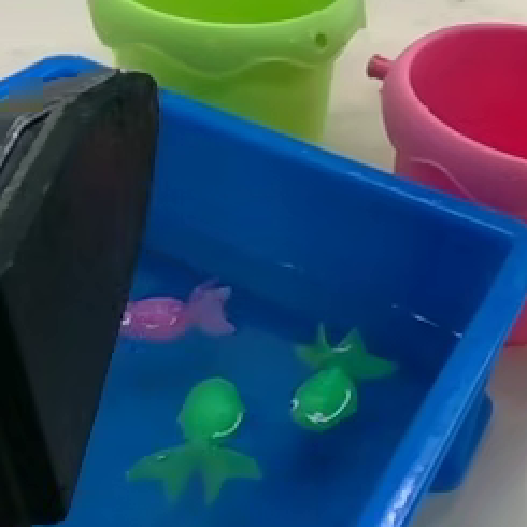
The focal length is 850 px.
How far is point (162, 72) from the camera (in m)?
0.323
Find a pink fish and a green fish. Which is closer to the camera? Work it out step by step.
Pink fish: at (155, 319), depth ~ 29.8 cm
Green fish: at (211, 409), depth ~ 26.2 cm
Depths: 26.2 < 29.8
Answer: green fish
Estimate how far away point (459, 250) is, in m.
0.270
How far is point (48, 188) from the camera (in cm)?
6.5
